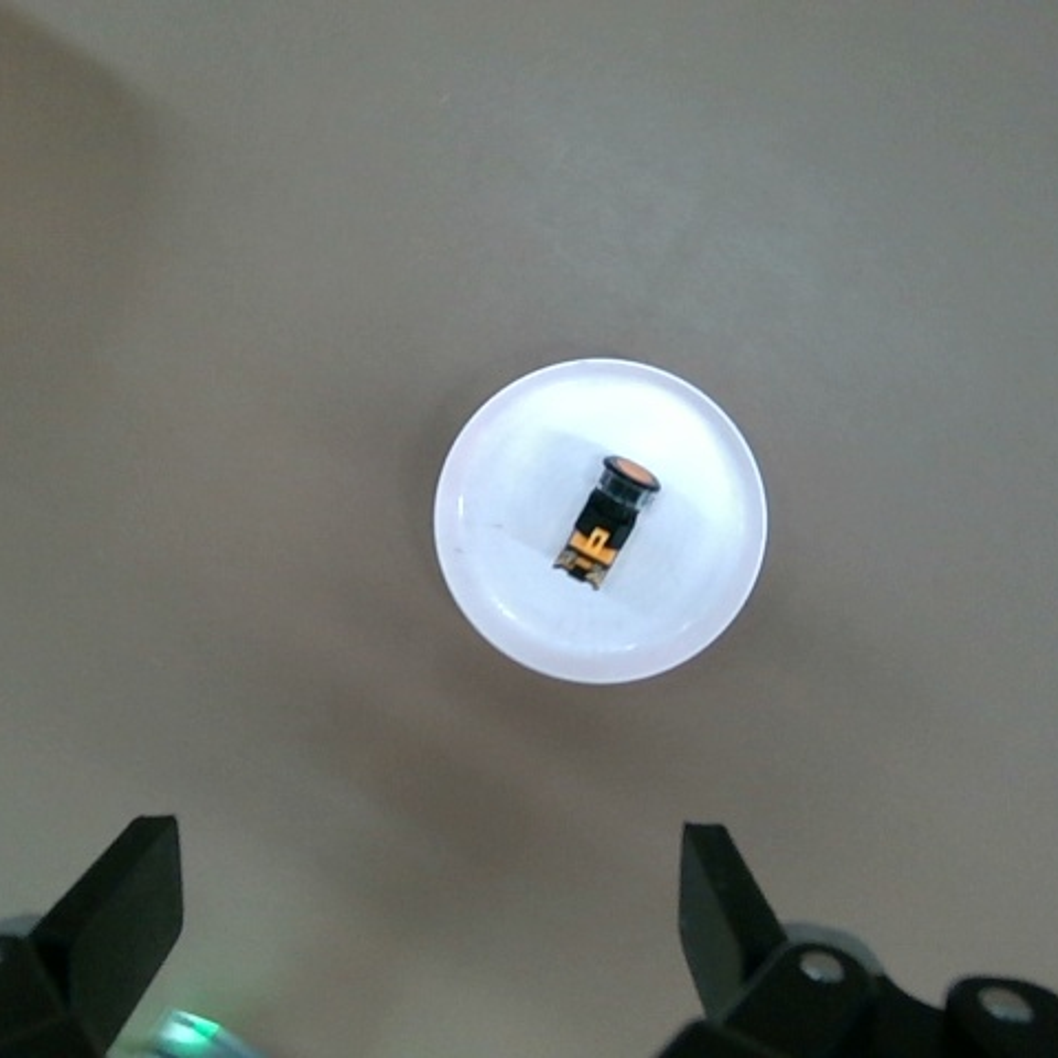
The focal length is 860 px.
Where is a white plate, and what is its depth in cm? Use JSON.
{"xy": [521, 472], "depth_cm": 49.6}
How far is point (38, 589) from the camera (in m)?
0.565
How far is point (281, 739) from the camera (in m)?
0.559
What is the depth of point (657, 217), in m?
0.460
